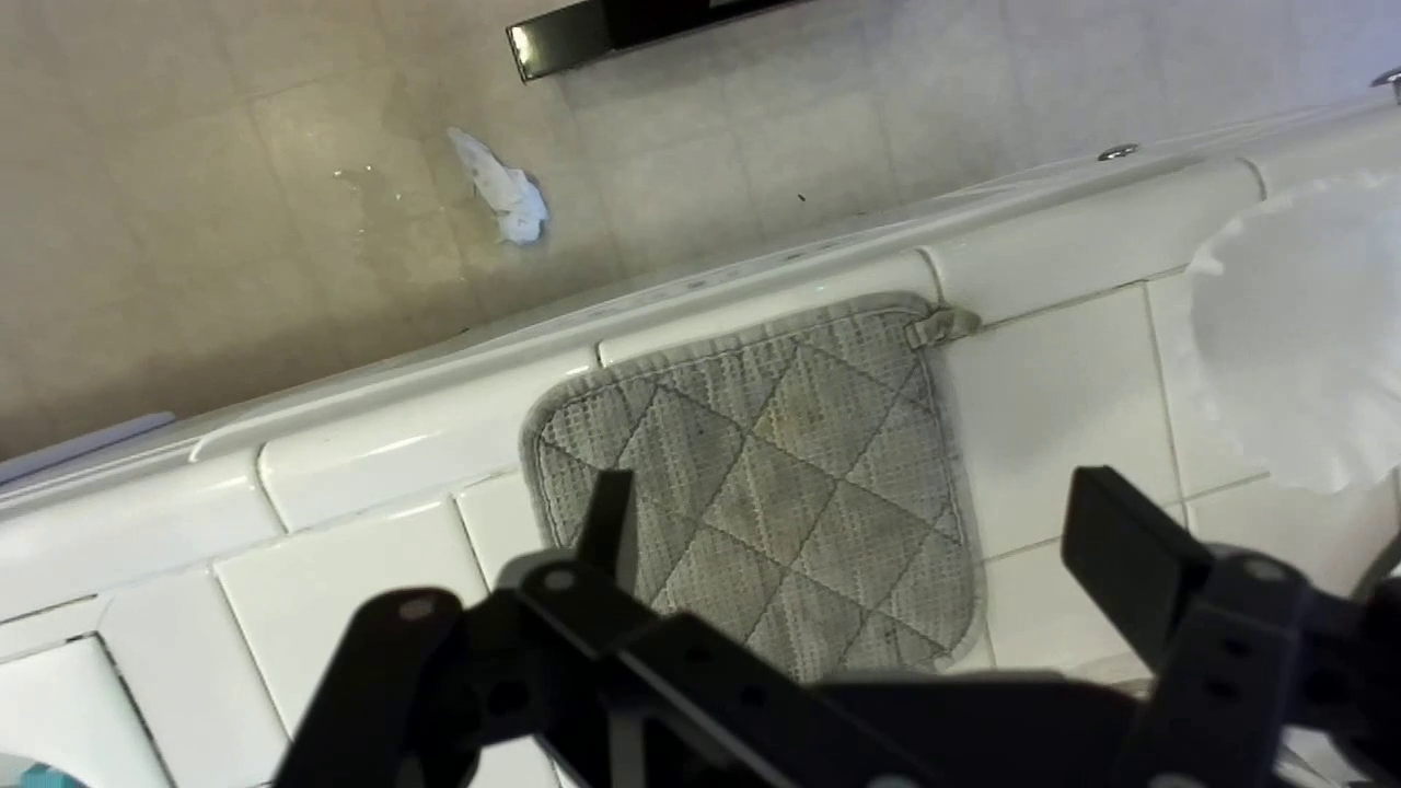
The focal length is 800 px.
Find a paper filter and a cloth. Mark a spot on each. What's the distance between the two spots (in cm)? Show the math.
Paper filter: at (1303, 339), depth ≈ 37.8 cm
Cloth: at (777, 472), depth ≈ 37.7 cm
Offset in the image plane ≈ 25.4 cm
Depth offset = 37.8 − 37.7 = 0.1 cm
Distance = √(offset in the image plane² + depth offset²) = √(25.4² + 0.1²) = 25.4 cm
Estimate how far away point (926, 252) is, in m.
0.37
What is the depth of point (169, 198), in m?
1.22
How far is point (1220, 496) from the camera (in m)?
0.40
